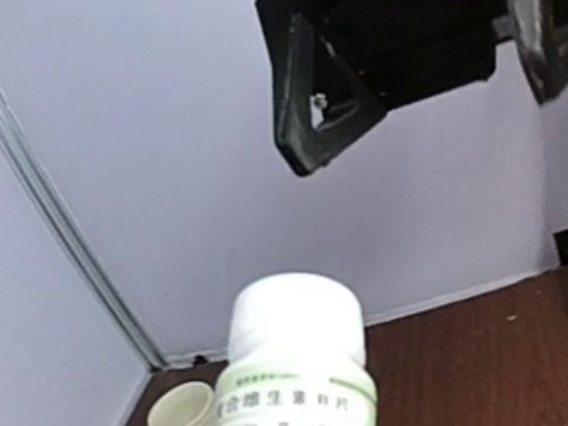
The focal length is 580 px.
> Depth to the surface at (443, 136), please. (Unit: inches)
28.0in.
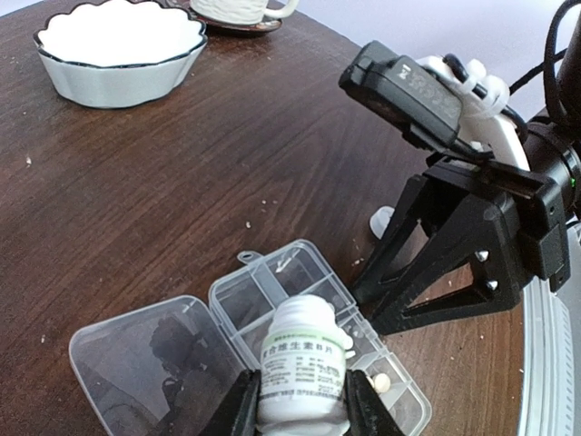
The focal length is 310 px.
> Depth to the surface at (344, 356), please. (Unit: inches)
3.6in.
